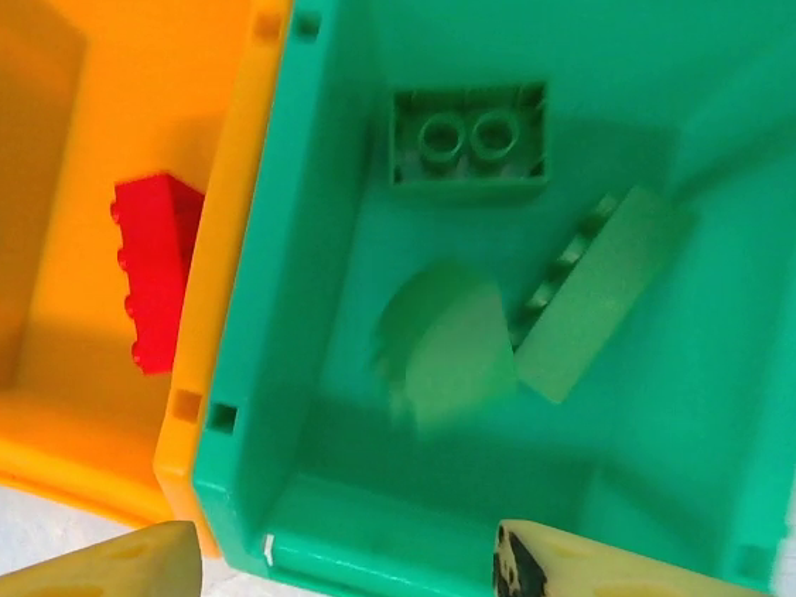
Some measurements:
If this photo were rotated 180 degrees, which side of the settled green bricks at [468, 135] would the red brick at [153, 268] be on: right or left?
Right

Which side of the settled green bricks at [468, 135] is the inner side, facing the red brick at [153, 268], in the image, left or right?
Left

If this photo were cut into a left photo and a right photo, which one, right or left, would the orange bin at [4, 212] mostly be missing from?
Right

